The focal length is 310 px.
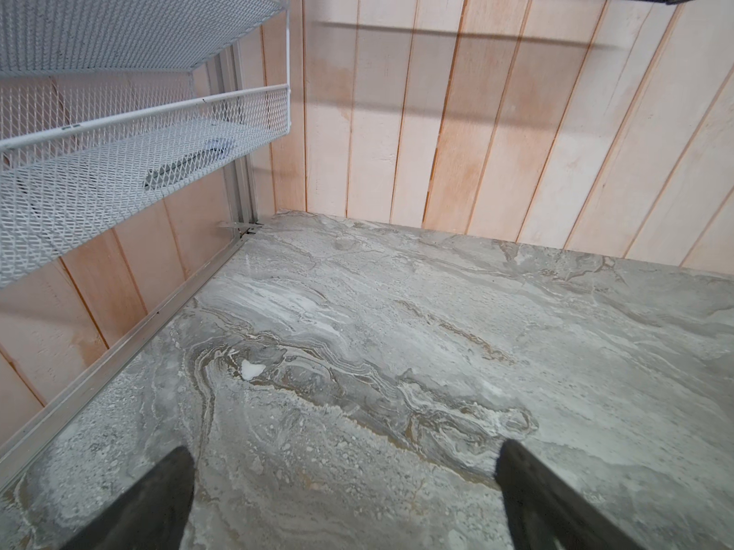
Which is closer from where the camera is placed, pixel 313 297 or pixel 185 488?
pixel 185 488

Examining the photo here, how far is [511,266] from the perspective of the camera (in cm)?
41.7

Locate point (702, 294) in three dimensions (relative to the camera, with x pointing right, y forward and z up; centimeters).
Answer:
(40.3, 40.3, -2.3)

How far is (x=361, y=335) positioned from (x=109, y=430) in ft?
0.668

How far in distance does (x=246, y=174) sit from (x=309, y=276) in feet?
0.704

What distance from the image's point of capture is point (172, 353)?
0.844ft

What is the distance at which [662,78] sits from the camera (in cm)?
36.8

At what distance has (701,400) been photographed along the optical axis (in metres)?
0.273

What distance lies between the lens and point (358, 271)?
38.1 centimetres

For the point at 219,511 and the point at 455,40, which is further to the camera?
the point at 455,40

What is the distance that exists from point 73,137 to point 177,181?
7.4 centimetres

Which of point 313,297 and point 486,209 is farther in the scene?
point 486,209

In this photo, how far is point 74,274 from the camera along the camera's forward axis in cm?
26.5

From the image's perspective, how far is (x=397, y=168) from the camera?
0.454 m

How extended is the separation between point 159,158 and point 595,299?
45.3 centimetres

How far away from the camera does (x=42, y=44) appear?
0.192 metres

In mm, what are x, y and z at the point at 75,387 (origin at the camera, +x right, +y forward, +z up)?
(-286, 278, -102)
